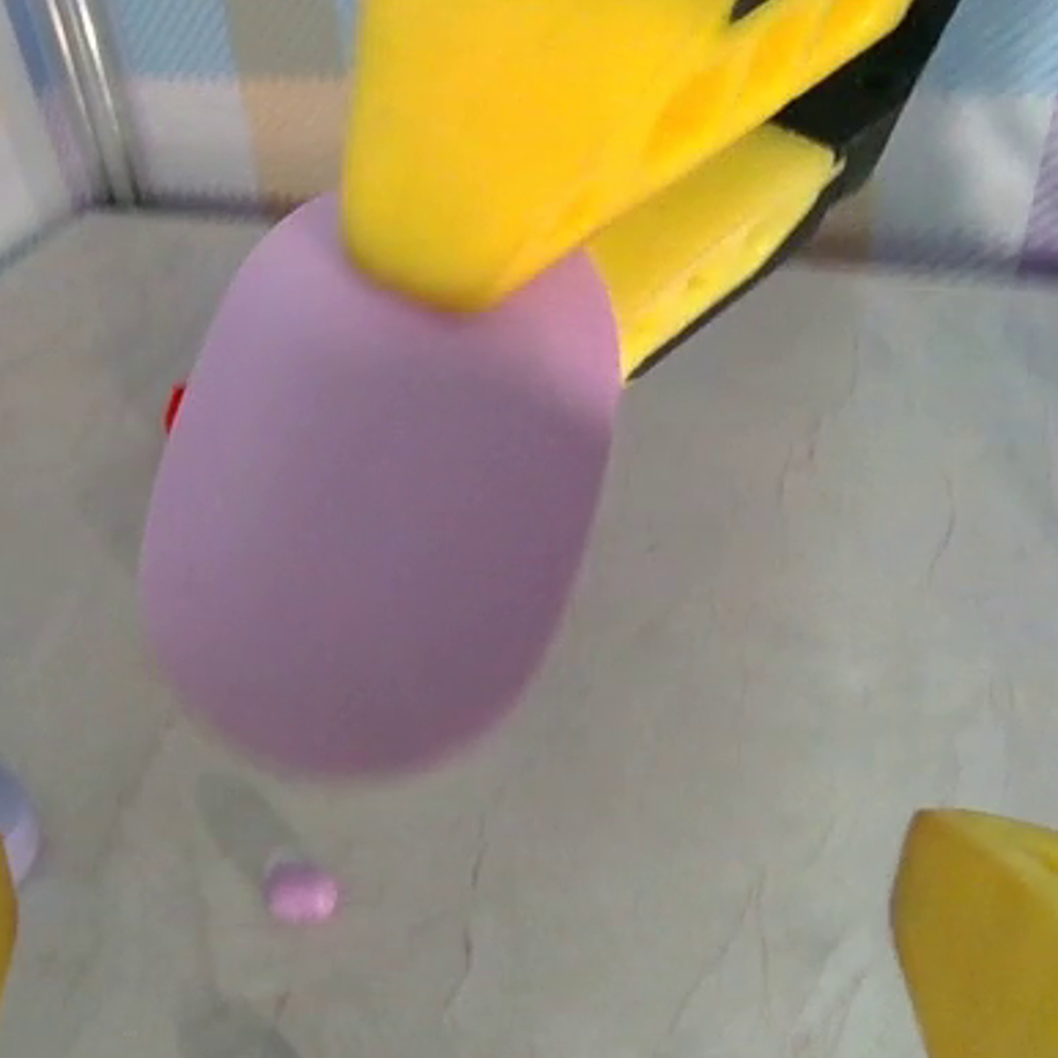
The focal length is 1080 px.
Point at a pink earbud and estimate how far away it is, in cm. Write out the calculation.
Pixel: (302, 894)
Opposite edges: (264, 890), (338, 890)
Span in pixels = 338 − 264 = 74 px
Actual span ≈ 2.2 cm
Depth = focal length × actual span ÷ span in pixels = 1080 × 2.2 ÷ 74 = 32.1 cm
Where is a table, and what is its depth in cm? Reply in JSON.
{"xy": [897, 631], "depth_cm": 38.7}
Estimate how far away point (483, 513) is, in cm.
9.6
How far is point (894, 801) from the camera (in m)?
0.33
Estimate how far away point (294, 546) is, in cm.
9.6
